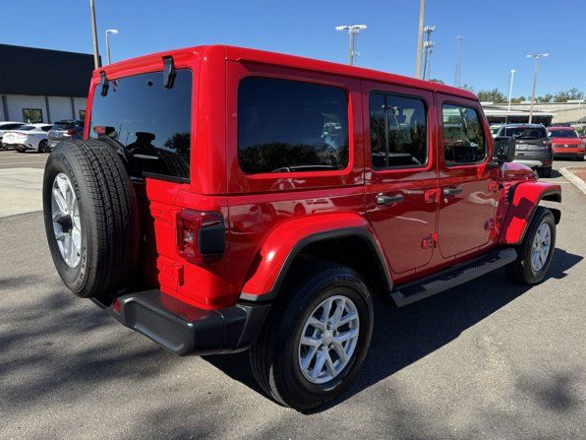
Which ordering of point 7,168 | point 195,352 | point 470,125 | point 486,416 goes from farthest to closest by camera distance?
point 7,168 → point 470,125 → point 486,416 → point 195,352

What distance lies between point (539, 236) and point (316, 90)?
3360 millimetres

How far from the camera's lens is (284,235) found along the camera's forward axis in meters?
2.49

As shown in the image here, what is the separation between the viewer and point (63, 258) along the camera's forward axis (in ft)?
9.91

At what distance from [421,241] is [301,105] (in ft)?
4.72

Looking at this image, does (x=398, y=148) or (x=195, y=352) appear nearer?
(x=195, y=352)

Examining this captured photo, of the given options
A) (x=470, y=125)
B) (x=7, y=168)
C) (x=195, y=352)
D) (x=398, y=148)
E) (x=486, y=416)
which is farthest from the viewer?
(x=7, y=168)

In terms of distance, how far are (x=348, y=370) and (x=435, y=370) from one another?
0.72m

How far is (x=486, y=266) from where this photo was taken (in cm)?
407

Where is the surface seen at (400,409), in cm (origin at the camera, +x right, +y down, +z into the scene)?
(64, 113, 278)

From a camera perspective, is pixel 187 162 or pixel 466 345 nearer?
pixel 187 162

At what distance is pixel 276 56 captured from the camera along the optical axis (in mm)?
2528

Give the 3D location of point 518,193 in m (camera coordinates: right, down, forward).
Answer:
(2.26, -0.27, 4.67)

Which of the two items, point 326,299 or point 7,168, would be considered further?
point 7,168

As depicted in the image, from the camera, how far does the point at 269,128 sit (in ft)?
8.38

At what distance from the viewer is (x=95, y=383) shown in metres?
3.02

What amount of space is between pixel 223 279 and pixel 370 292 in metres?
1.16

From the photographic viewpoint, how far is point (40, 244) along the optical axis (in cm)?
619

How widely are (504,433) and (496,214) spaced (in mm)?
2348

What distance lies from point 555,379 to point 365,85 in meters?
2.32

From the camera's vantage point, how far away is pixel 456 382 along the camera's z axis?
3087 mm

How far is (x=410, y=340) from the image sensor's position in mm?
3681

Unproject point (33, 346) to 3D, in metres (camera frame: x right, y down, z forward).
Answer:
(-1.89, 0.92, 3.46)
